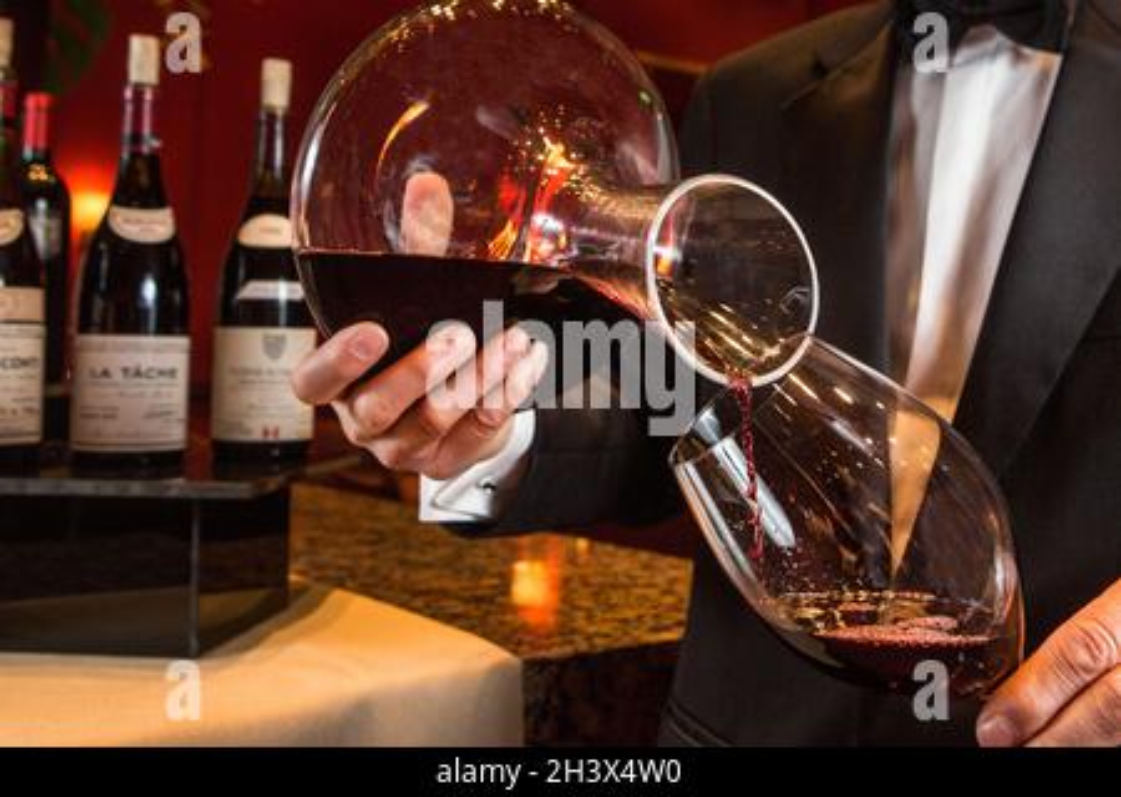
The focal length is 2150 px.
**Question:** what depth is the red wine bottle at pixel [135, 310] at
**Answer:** 155.9 centimeters

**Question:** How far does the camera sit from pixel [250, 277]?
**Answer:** 163.1 centimeters

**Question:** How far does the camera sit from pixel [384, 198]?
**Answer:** 105.5 centimeters

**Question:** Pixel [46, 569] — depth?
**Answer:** 140.0 centimeters

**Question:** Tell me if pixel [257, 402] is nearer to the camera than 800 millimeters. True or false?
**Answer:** false

